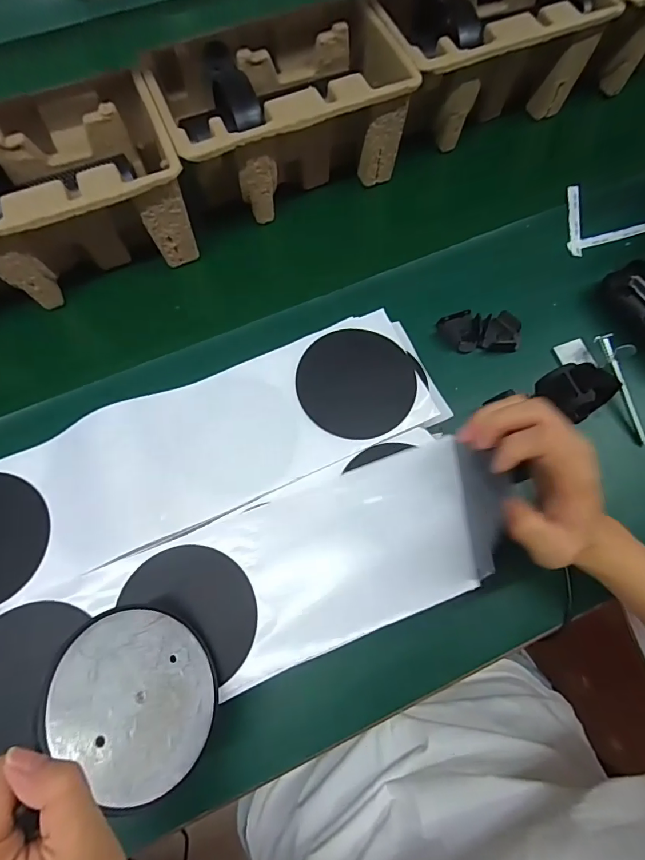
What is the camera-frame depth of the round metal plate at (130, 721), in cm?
25.3
